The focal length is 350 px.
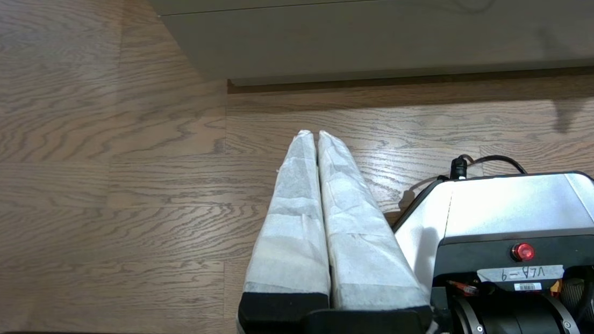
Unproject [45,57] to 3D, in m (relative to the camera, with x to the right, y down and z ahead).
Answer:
(-0.721, -0.314, 0.970)

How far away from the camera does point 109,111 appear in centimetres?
92.8

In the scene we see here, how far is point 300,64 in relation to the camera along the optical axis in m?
0.77

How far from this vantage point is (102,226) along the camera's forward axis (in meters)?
0.87

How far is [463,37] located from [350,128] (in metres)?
0.32

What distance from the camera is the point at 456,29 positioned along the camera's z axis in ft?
2.17

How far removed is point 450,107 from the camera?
887mm

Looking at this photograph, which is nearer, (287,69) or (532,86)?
(287,69)

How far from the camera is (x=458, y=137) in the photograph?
872mm

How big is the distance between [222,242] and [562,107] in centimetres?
89.4

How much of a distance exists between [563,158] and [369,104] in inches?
18.69

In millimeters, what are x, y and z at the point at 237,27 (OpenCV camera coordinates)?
(-106, -251, 619)

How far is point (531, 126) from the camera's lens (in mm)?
869

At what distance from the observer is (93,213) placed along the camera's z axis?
2.873 ft

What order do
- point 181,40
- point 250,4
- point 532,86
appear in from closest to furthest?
1. point 250,4
2. point 181,40
3. point 532,86

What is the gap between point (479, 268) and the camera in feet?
1.90

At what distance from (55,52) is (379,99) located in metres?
0.92

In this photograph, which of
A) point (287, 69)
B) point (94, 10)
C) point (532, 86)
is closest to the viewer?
point (287, 69)

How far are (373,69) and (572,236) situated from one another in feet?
1.61

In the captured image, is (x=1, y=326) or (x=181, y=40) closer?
(x=181, y=40)

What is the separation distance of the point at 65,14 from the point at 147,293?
0.83 metres

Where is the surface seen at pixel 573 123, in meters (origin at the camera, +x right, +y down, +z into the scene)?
(0.670, -0.106, 0.867)
